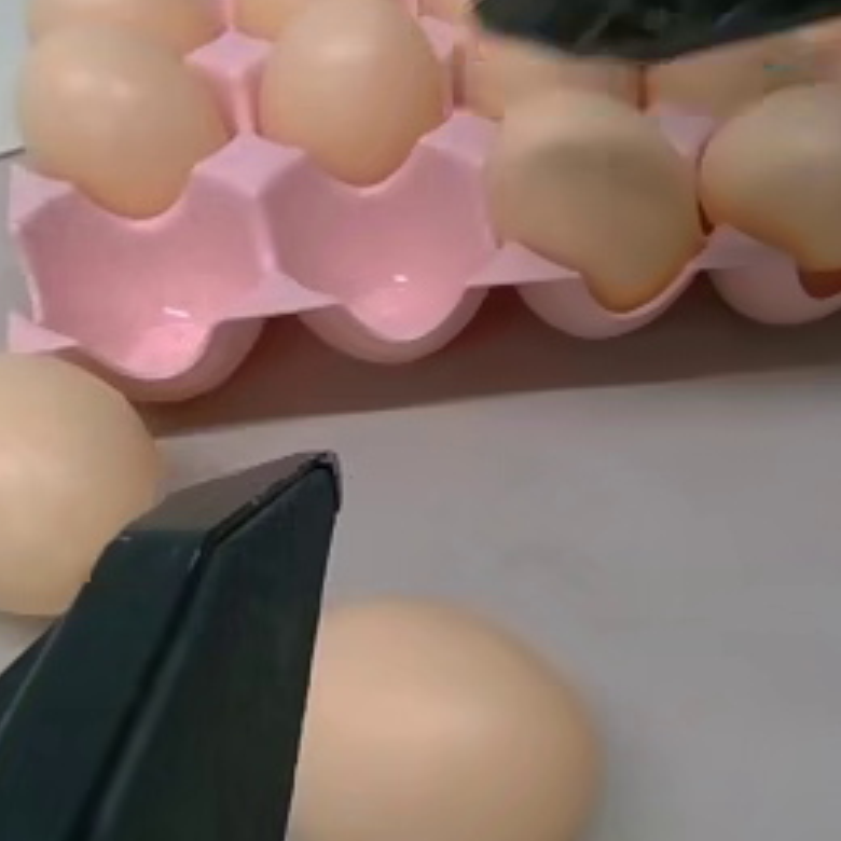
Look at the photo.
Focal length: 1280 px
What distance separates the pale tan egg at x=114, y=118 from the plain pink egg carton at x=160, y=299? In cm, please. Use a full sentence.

Between the pale tan egg at x=114, y=118 and the plain pink egg carton at x=160, y=299, the distance is 3.9 centimeters.

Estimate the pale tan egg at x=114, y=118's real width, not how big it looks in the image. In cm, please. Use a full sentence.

For the pale tan egg at x=114, y=118, the width is 3.9 centimeters.

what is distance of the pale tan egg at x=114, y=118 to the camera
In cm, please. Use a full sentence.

The estimated depth of the pale tan egg at x=114, y=118 from the camera is 25.8 centimeters.

